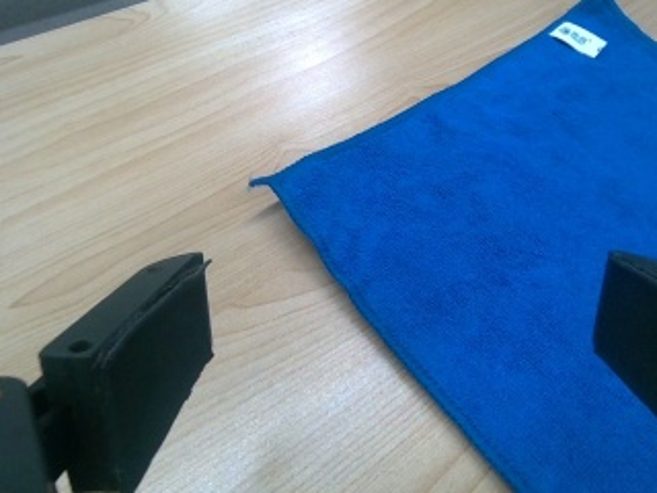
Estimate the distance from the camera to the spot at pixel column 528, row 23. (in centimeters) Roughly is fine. The camera is 32 centimeters from the spot at pixel column 528, row 23.
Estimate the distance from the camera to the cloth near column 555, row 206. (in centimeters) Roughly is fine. The camera is 22 centimeters from the cloth near column 555, row 206.
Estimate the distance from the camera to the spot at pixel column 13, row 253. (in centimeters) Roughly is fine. The camera is 20 centimeters from the spot at pixel column 13, row 253.
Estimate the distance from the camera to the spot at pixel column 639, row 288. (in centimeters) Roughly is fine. The camera is 8 centimeters from the spot at pixel column 639, row 288.
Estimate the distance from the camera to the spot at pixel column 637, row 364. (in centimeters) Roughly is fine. The camera is 8 centimeters from the spot at pixel column 637, row 364.
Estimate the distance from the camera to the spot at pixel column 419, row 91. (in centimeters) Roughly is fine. The camera is 27 centimeters from the spot at pixel column 419, row 91.
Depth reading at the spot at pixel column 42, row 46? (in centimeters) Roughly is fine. Roughly 29 centimeters.
